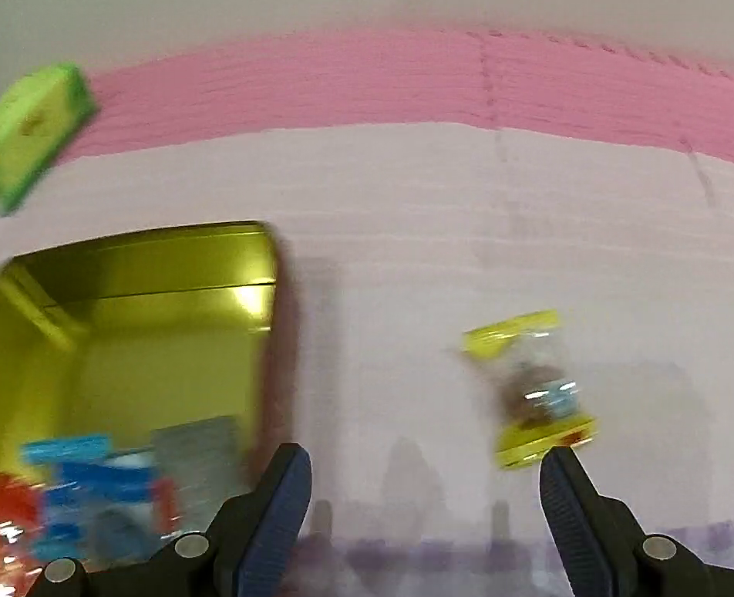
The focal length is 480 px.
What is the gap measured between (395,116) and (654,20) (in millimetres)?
266

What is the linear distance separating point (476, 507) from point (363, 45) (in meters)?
0.357

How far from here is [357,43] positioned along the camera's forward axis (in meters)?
0.364

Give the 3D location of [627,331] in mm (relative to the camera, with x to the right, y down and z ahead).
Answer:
(123, 14, 201)

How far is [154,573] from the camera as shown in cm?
6.6

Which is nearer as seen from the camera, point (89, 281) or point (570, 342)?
point (570, 342)

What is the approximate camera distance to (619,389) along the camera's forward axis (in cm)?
18.6

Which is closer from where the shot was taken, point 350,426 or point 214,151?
point 350,426

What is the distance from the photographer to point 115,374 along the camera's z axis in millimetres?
214

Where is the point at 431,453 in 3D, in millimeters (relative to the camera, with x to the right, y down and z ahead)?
(25, 62, 181)

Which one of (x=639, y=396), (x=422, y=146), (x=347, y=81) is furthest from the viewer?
(x=347, y=81)

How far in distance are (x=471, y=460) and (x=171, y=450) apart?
0.114 metres

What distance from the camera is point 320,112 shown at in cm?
31.3

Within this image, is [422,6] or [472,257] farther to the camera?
[422,6]

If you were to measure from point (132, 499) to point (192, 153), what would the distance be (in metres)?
0.240

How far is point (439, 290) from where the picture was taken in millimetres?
223

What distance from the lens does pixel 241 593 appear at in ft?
0.217

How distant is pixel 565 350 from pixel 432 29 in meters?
0.313

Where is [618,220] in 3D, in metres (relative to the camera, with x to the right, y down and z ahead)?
(0.140, -0.046, 0.238)

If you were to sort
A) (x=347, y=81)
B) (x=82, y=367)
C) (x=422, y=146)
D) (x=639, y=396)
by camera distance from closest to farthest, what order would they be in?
(x=639, y=396), (x=82, y=367), (x=422, y=146), (x=347, y=81)

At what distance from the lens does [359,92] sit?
32.2 cm

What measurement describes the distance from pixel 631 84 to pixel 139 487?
0.415 metres

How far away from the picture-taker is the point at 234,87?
34.7 centimetres
